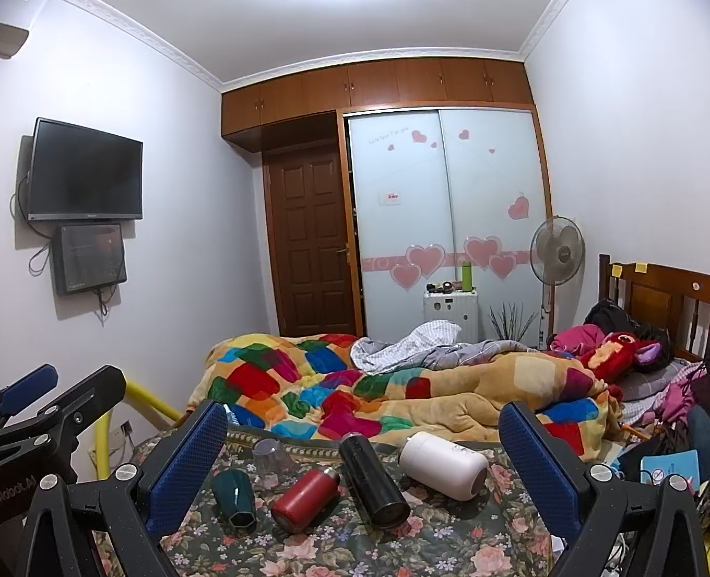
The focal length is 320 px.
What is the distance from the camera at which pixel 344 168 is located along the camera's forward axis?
2285 millimetres

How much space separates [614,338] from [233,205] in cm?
278.6

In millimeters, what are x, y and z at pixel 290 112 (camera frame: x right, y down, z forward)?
(-517, -1415, 2270)

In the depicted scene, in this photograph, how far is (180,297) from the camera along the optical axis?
1.839 metres

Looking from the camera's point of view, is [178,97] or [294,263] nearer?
[178,97]

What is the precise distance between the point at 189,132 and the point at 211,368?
1.788 metres

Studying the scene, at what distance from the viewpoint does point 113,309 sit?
1.255 metres

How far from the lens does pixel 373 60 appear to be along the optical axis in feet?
6.924

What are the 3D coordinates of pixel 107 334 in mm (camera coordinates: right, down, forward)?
(-1181, 194, 1197)

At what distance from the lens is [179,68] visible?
5.432ft

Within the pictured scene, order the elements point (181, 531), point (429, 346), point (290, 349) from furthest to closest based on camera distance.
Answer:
point (290, 349), point (429, 346), point (181, 531)

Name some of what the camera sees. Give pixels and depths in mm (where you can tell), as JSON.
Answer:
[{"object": "dark green cup", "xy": [235, 501], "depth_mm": 395}, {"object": "clear glass", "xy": [272, 458]}, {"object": "white cup", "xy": [444, 466], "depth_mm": 419}, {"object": "red bottle", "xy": [305, 498], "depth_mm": 404}, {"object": "wooden headboard", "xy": [684, 303]}, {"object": "black flask", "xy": [374, 485], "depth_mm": 411}]

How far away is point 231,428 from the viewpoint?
776mm

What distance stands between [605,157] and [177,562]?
2.190 meters

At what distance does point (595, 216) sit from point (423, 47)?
70.61 inches

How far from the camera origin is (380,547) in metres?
0.343

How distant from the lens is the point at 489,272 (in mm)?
2241

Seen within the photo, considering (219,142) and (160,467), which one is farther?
(219,142)
